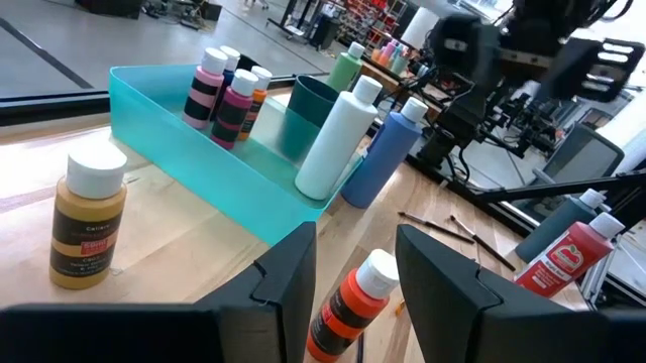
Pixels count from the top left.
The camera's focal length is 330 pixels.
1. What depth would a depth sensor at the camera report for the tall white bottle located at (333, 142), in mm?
Approximately 392 mm
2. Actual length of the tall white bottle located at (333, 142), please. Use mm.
Approximately 171 mm
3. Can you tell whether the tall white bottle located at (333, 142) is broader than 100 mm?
No
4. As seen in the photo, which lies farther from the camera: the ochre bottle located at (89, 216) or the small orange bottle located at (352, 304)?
The small orange bottle
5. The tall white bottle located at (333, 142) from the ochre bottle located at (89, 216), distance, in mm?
Approximately 261 mm
